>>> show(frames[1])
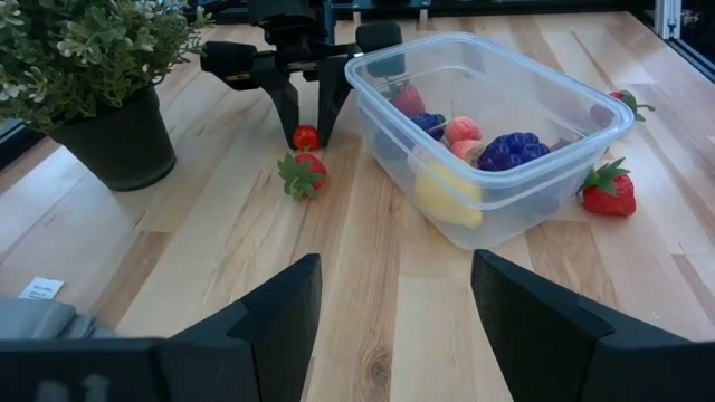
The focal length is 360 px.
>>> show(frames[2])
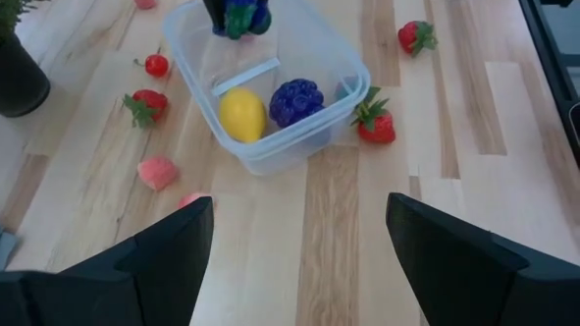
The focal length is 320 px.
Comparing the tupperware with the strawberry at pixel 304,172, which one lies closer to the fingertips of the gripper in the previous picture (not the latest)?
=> strawberry
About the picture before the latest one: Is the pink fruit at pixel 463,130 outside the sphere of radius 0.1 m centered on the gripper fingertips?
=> yes
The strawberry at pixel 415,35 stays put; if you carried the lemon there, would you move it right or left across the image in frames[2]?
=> right
